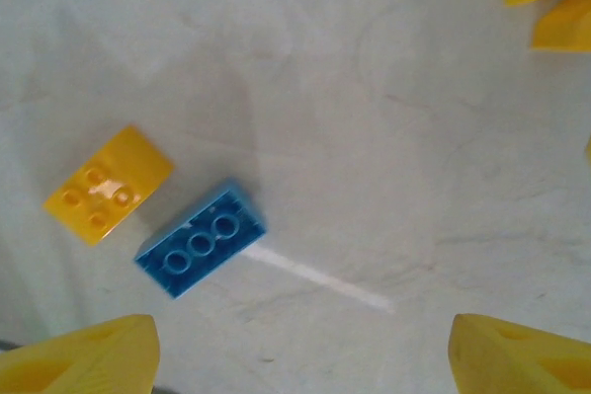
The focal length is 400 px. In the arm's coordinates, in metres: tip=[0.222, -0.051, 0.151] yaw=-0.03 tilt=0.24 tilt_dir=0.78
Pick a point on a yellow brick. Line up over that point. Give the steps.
Yellow brick: at (108, 183)
Where the gripper would land: (260, 181)
Offset right in the picture ≈ -0.075 m
Offset up in the picture ≈ 0.008 m
Picture right, in the arm's axes = (cos(yaw), sin(yaw)) = (cos(-0.03), sin(-0.03)) = (1.000, -0.030)
Picture up, in the arm's axes = (-sin(yaw), cos(yaw)) = (0.030, 1.000)
Move = offset right * picture right + offset up * picture up = -0.075 * (1.000, -0.030) + 0.008 * (0.030, 1.000) = (-0.075, 0.010) m
New position = tip + move = (0.222, -0.051) + (-0.075, 0.010) = (0.147, -0.041) m
Distance to move = sqrt((-0.075)^2 + 0.010^2) = 0.076 m
Lined up before the move (within 0.02 m)? 0.076 >= 0.02, so no
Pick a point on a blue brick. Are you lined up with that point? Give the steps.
Blue brick: at (200, 239)
Where the gripper would land: (260, 181)
Offset right in the picture ≈ -0.034 m
Offset up in the picture ≈ -0.025 m
Picture right, in the arm's axes = (cos(yaw), sin(yaw)) = (cos(-0.03), sin(-0.03)) = (1.000, -0.030)
Picture up, in the arm's axes = (-sin(yaw), cos(yaw)) = (0.030, 1.000)
Move = offset right * picture right + offset up * picture up = -0.034 * (1.000, -0.030) + (-0.025) * (0.030, 1.000) = (-0.035, -0.024) m
New position = tip + move = (0.222, -0.051) + (-0.035, -0.024) = (0.187, -0.075) m
Distance to move = sqrt((-0.035)^2 + (-0.024)^2) = 0.042 m
Lined up (within 0.02 m)? 0.042 >= 0.02, so no
